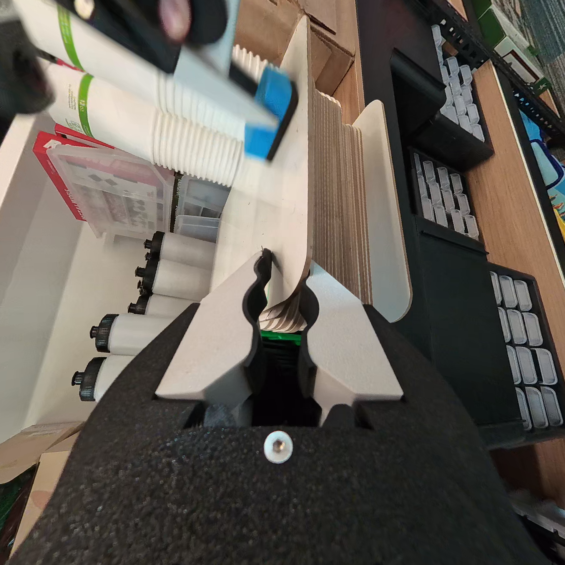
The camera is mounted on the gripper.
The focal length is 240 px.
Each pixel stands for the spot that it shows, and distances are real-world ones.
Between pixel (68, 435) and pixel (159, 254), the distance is 43.9 cm.
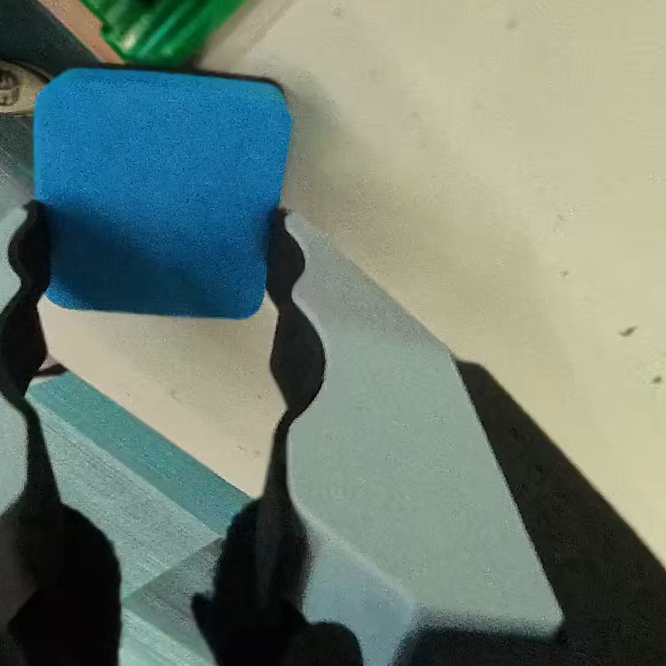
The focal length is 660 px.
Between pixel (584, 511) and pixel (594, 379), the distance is 12.7 cm.
